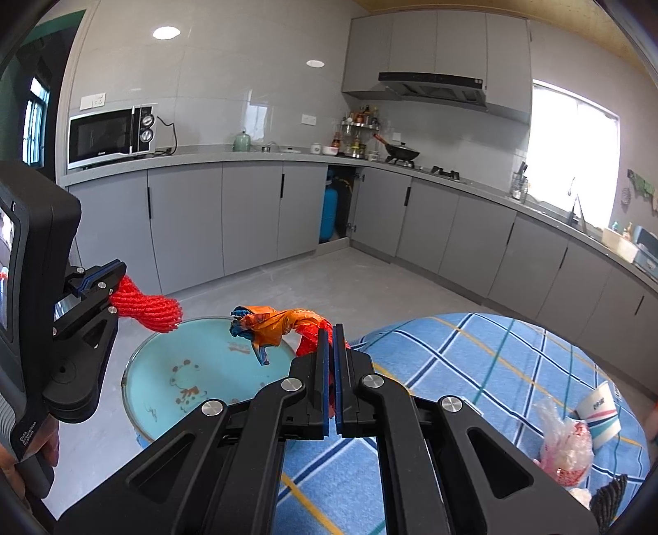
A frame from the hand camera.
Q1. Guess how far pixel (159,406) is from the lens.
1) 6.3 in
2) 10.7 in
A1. 2) 10.7 in

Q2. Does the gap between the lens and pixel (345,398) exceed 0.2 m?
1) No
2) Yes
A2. 1) No

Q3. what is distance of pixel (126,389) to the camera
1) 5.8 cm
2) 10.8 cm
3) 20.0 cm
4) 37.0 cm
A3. 3) 20.0 cm

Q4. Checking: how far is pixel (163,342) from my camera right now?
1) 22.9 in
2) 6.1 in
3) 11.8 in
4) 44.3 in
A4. 3) 11.8 in

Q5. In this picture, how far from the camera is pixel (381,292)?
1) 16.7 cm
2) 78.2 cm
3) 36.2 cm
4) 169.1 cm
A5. 4) 169.1 cm

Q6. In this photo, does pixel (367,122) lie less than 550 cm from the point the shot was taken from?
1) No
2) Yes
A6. 2) Yes

